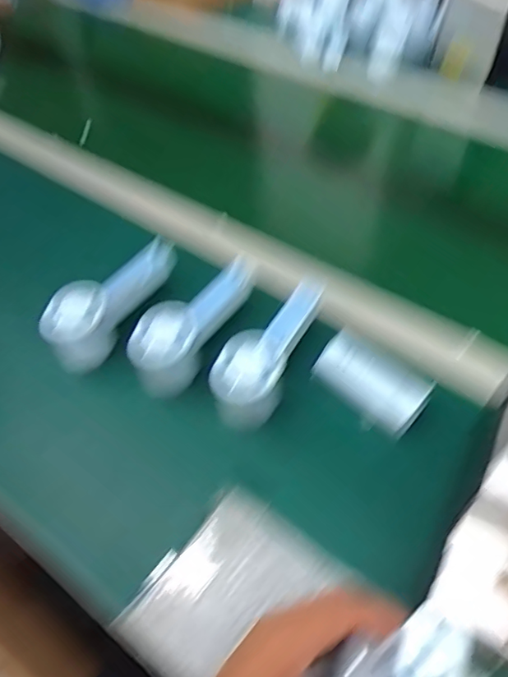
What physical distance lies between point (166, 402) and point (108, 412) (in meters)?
0.06

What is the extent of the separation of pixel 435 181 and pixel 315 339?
0.57 meters

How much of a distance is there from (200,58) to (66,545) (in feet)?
3.52

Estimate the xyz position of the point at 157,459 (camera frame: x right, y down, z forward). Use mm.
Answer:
(-114, 143, 633)

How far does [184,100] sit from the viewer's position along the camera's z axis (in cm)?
128.6

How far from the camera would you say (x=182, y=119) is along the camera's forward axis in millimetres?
1323

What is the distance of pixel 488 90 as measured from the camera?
85.0 centimetres

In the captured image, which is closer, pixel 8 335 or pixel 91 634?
pixel 8 335

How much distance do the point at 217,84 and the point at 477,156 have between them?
2.291 ft

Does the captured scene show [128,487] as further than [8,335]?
Yes

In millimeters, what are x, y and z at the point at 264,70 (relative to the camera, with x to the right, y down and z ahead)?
(26, -683, 1367)

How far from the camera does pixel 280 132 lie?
5.129 feet

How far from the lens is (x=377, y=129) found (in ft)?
5.42

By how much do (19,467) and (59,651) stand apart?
1.737 ft

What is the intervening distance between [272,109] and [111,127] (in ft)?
1.60

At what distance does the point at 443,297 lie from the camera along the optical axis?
42.74 inches

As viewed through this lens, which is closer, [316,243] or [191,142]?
[191,142]

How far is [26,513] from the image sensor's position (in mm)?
588

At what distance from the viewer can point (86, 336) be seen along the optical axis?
0.52 meters

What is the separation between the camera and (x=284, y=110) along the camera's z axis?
149.8cm

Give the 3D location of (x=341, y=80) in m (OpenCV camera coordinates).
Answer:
(0.151, -0.444, 0.926)

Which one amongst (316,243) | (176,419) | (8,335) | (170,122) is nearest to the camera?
(8,335)

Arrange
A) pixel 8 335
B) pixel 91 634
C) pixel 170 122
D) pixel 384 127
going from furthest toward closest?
1. pixel 384 127
2. pixel 170 122
3. pixel 91 634
4. pixel 8 335
